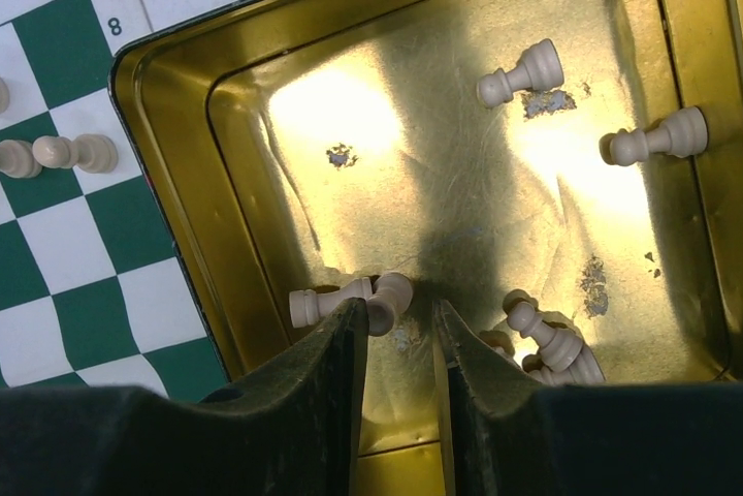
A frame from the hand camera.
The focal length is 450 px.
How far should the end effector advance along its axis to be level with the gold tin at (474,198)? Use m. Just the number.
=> 0.044
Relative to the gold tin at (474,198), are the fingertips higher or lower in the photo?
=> lower
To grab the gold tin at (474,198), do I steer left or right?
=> right
